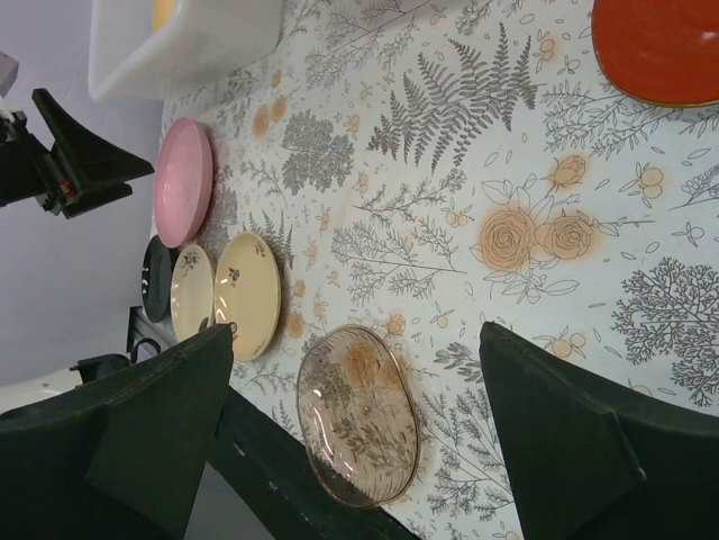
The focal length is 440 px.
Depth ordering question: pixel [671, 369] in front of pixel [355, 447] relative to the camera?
Yes
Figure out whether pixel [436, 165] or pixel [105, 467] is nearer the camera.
Pixel [105, 467]
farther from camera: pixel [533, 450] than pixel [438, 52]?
No
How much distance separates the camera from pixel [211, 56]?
51.8 centimeters
